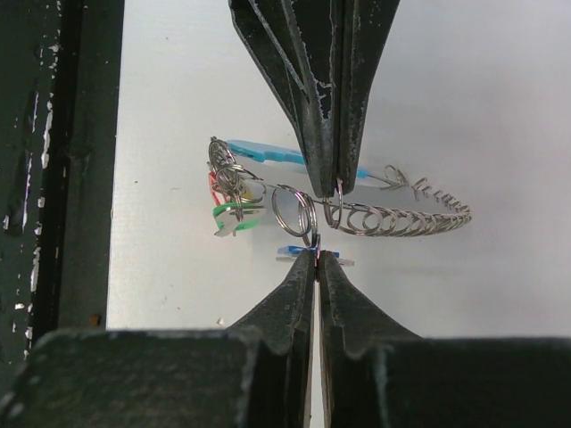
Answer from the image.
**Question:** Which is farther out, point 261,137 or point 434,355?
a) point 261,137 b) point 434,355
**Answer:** a

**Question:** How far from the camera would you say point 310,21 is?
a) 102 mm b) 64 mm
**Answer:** a

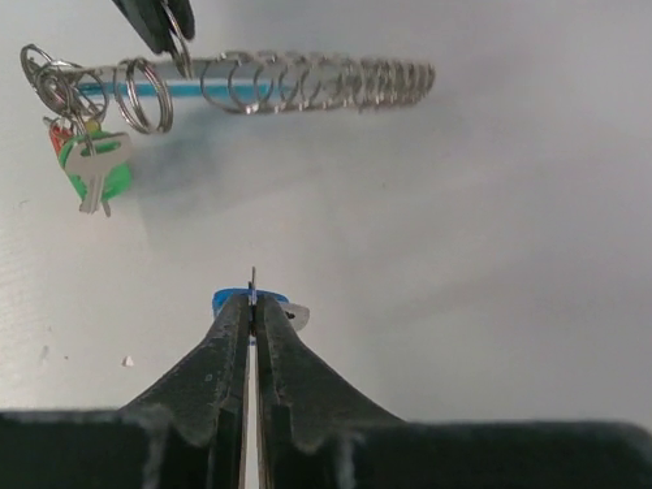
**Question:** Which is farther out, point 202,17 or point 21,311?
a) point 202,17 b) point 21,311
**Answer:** a

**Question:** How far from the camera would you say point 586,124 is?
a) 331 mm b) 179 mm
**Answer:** a

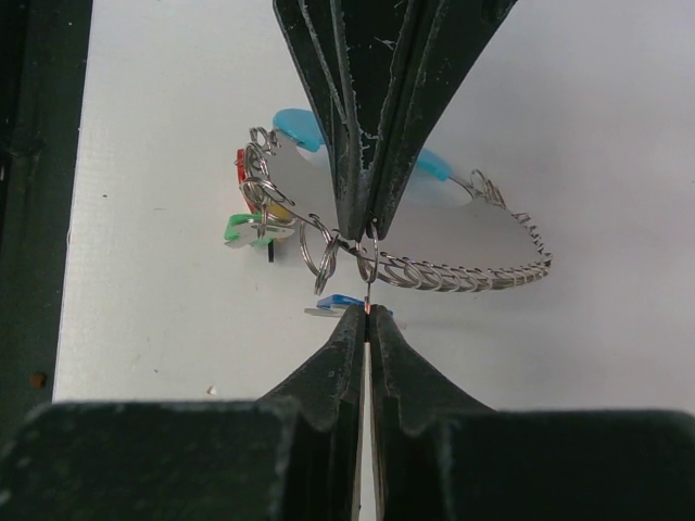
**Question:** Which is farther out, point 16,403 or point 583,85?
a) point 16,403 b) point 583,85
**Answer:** b

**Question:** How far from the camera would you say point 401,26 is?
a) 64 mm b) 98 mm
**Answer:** b

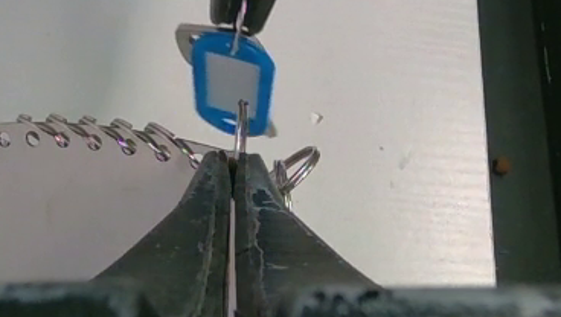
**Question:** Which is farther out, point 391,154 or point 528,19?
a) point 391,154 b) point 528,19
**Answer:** b

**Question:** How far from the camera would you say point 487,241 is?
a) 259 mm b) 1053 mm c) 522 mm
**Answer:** a

